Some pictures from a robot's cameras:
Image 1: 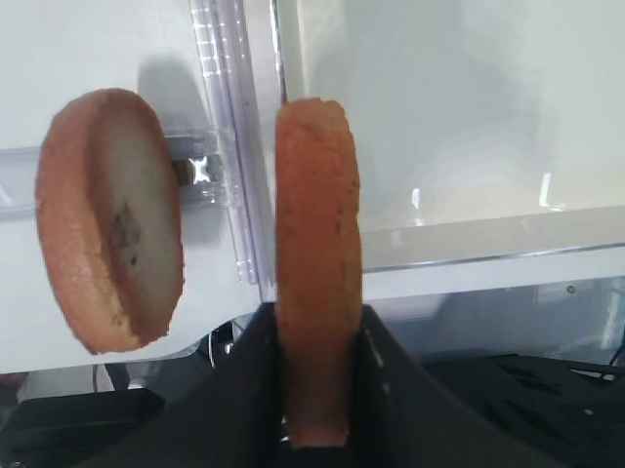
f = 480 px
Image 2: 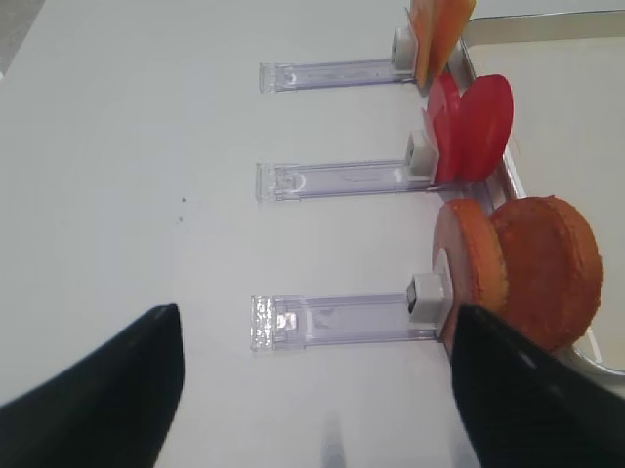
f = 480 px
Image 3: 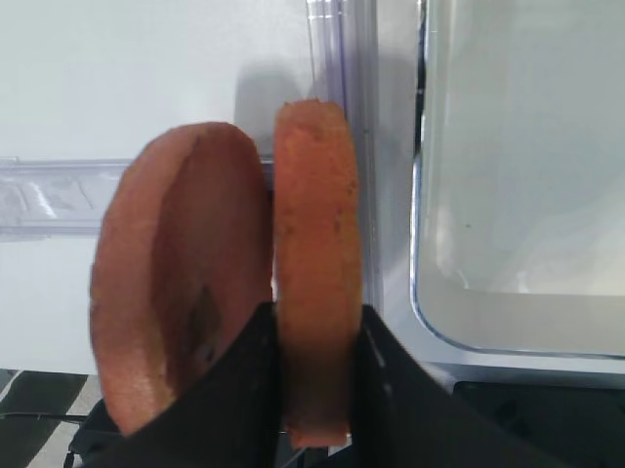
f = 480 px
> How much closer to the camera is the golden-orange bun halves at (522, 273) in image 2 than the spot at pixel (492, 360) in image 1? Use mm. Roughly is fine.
260 mm
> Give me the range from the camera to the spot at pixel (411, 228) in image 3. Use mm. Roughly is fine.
185 mm
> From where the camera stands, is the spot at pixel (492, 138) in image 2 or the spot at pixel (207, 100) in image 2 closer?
The spot at pixel (492, 138) in image 2
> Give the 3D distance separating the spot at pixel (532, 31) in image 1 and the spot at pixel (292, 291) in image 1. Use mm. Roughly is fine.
181 mm
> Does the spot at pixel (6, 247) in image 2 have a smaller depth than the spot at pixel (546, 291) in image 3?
No
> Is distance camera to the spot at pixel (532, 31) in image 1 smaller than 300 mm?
Yes
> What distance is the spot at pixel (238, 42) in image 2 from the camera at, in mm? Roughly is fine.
528 mm
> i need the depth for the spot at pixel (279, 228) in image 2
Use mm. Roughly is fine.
381 mm
